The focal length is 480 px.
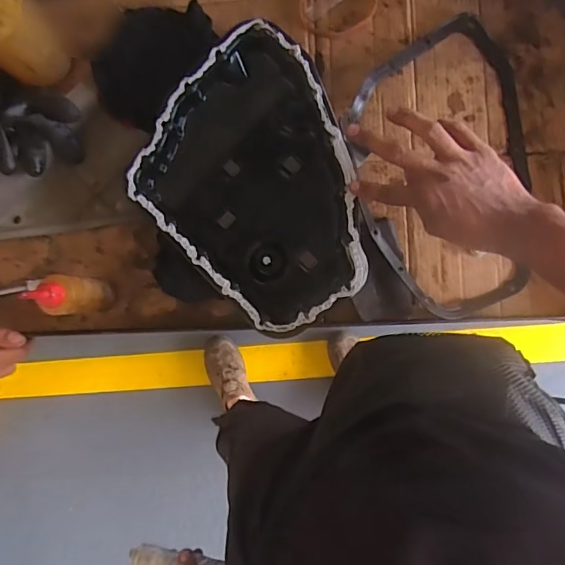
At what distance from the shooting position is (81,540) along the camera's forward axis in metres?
1.369

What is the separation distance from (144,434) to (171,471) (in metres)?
0.136

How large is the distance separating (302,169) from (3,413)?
1337 mm

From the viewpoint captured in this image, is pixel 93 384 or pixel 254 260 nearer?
pixel 254 260

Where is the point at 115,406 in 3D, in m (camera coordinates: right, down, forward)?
(-0.497, 0.369, 1.429)

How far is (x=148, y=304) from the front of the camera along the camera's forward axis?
606 millimetres

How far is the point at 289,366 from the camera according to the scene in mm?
1371

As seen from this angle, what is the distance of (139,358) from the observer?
140.6 centimetres

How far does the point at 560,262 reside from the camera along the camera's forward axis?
0.411 metres

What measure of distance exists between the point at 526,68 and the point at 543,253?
285 mm

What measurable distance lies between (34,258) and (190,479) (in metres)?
0.981

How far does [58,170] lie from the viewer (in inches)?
24.42

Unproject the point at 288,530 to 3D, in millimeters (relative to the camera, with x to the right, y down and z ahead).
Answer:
(5, 196, 378)

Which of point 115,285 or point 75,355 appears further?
point 75,355

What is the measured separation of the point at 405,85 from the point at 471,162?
0.641 feet

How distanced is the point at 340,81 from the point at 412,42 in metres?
0.097

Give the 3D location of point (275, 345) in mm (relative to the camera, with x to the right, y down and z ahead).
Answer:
(-20, 181, 1373)

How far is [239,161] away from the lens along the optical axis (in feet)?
1.953

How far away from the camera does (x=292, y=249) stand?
57.0 centimetres

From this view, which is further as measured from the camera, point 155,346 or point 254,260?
point 155,346

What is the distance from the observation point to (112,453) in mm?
1417
